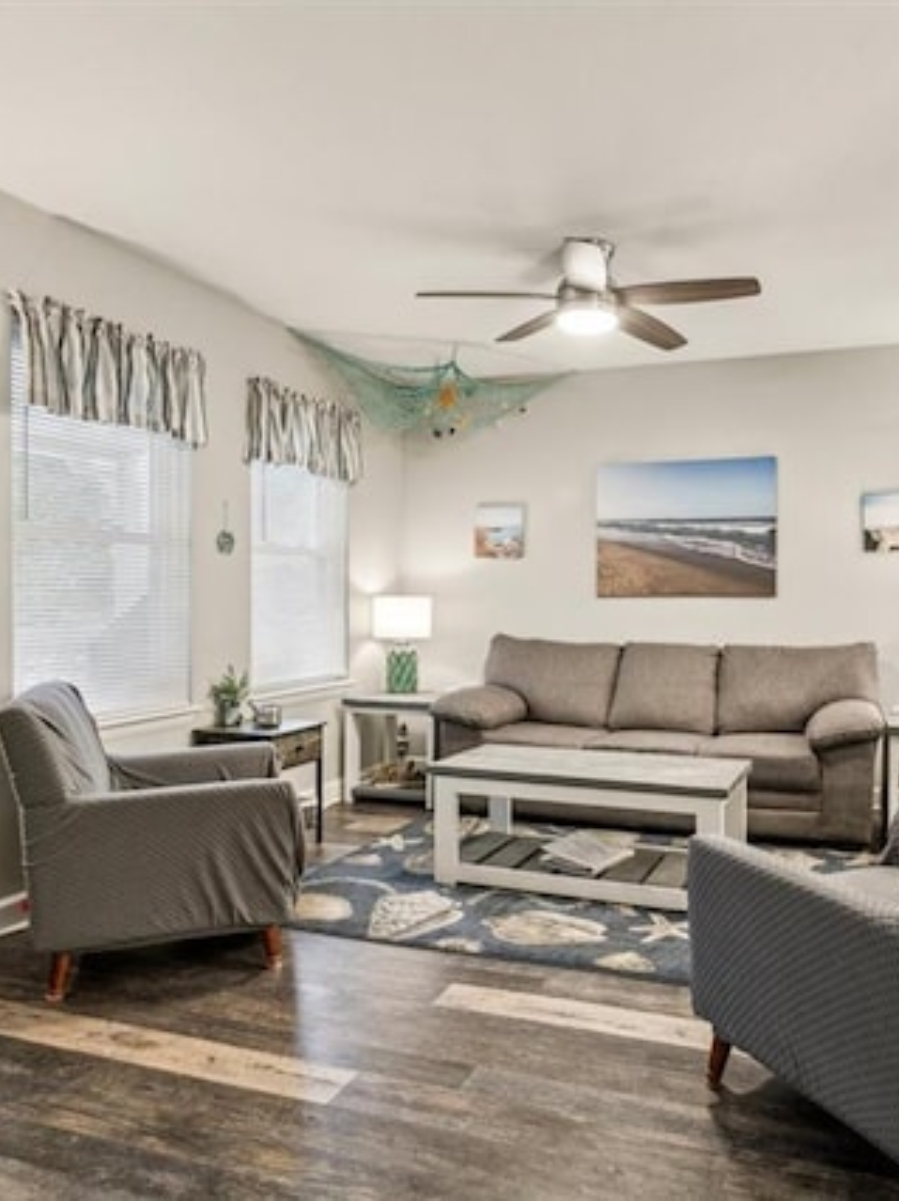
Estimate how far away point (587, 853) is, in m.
3.914
